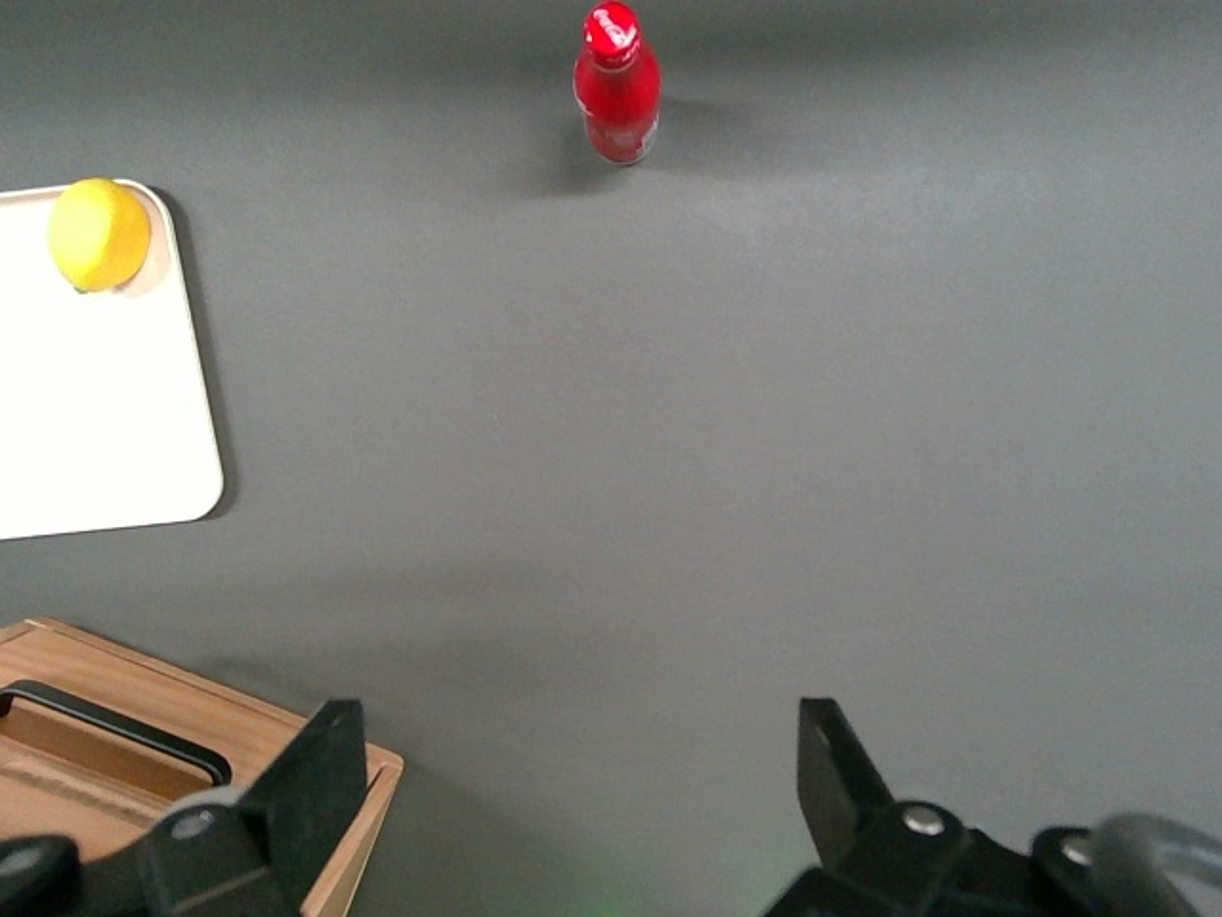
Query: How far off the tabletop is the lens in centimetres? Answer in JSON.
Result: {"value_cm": 57.2}
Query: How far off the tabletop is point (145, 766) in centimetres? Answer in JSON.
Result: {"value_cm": 10.4}
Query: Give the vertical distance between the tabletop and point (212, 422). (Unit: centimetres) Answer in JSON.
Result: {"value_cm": 0.0}
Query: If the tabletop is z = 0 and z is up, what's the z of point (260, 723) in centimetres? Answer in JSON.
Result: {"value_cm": 3.4}
